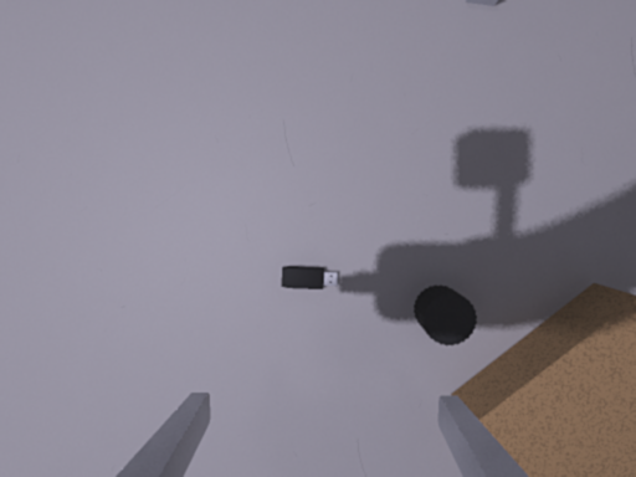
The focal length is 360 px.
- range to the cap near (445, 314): 29.3 centimeters
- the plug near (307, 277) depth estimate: 31.5 centimeters
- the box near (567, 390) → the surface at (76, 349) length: 41.8 centimeters
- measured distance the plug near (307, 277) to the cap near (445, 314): 11.7 centimeters
